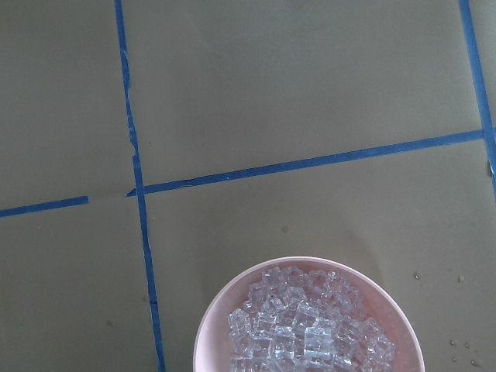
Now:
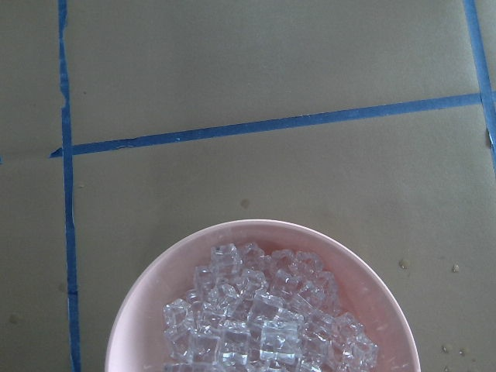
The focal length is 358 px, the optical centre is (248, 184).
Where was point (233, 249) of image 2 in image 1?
[279, 271]
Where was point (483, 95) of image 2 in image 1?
[485, 131]
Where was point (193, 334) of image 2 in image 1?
[251, 336]
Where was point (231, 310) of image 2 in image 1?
[279, 318]
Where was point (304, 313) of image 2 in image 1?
[336, 320]
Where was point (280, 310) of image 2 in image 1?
[318, 319]
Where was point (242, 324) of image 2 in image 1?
[289, 328]
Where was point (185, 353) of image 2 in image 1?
[246, 349]
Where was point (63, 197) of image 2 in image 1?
[139, 228]
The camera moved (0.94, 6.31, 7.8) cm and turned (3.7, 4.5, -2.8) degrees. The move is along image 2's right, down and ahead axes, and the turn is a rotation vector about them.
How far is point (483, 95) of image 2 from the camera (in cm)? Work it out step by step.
Same point in image 1: (485, 131)
Lens distortion: small
Corrected for the turn = (485, 131) rotated by (-3.7, -4.5, 2.8) degrees = (447, 167)
Parallax in y = 167 - 95 = 72 px
Pixels from centre = 167 - 184 = -17 px
Depth = (focal length · move down - pixels from centre · move ahead) / parallax = (358 · 6.31 - (-17) · 7.8) / 72 = (2258.98 - (-132.6)) / 72 = 2391.58 / 72 = 33.2 cm
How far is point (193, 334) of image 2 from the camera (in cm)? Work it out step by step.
Same point in image 1: (251, 336)
Lens distortion: small
Corrected for the turn = (251, 336) rotated by (-3.7, -4.5, 2.8) degrees = (214, 364)
Parallax in y = 364 - 334 = 30 px
Pixels from centre = 364 - 184 = 180 px
Depth = (focal length · move down - pixels from centre · move ahead) / parallax = (358 · 6.31 - 180 · 7.8) / 30 = (2258.98 - 1404) / 30 = 854.98 / 30 = 28.5 cm
